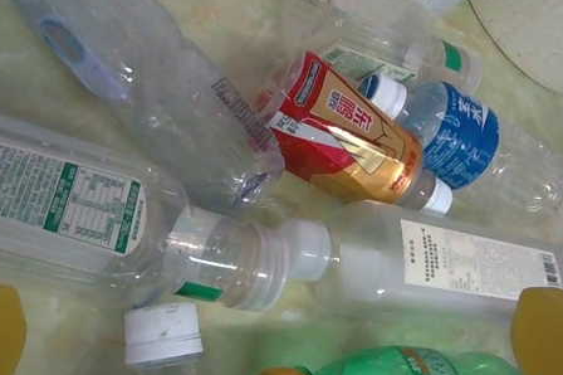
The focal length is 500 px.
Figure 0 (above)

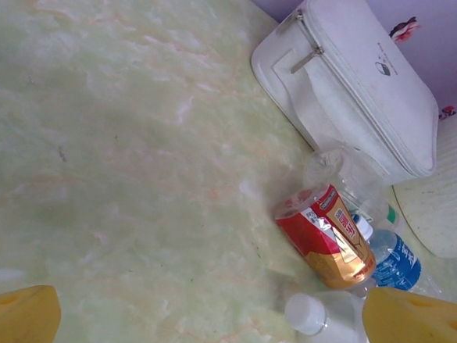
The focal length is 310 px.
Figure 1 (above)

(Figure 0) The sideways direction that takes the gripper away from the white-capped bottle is right.
